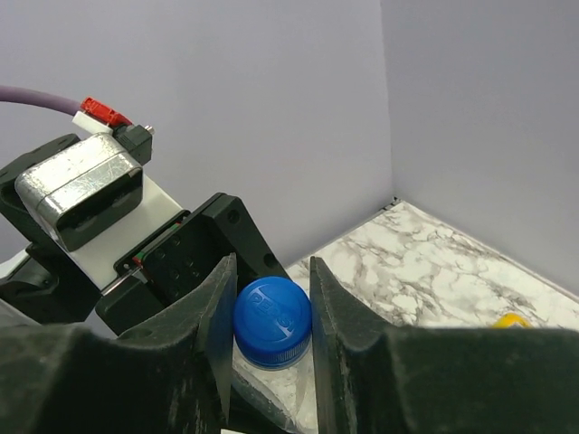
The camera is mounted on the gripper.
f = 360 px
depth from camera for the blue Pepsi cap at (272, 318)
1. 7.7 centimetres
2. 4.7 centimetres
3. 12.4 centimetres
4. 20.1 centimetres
3. 12.4 centimetres
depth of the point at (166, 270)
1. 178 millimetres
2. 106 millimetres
1. 178 millimetres
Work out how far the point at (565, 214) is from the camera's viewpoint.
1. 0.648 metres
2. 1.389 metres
1. 0.648 metres
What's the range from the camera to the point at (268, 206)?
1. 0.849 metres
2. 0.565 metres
1. 0.849 metres
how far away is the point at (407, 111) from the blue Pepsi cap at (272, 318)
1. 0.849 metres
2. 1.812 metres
1. 0.849 metres
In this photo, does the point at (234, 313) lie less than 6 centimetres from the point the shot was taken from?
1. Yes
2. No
2. No
